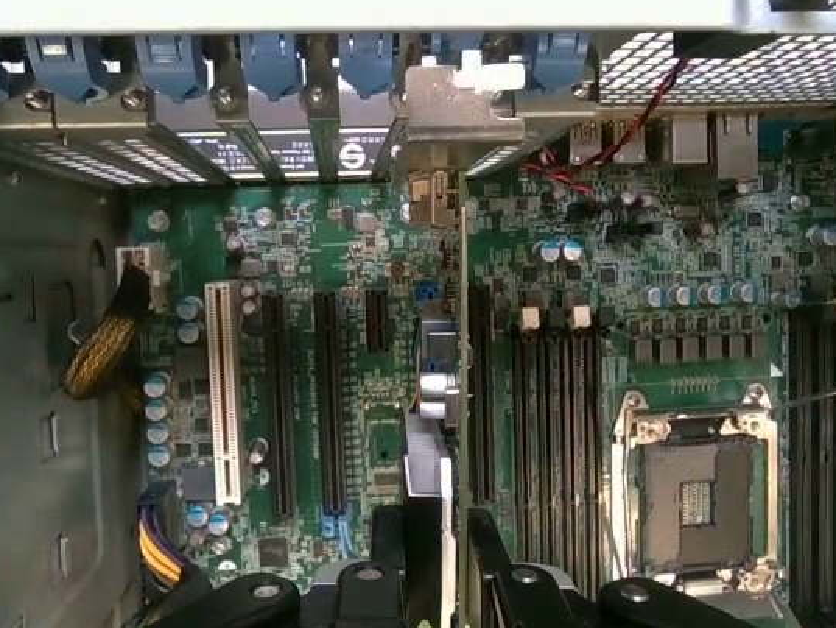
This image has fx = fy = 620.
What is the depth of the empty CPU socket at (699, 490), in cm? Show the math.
Real size ~ 5.6 cm
Endpoints: (699, 441), (699, 569)
Size in pixels = 569 - 441 = 128 px
Distance = focal length * real size / size in pixels = 620 * 5.6 / 128 = 27.1 cm
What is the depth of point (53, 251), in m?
0.191
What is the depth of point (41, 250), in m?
0.183
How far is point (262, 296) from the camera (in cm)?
24.0
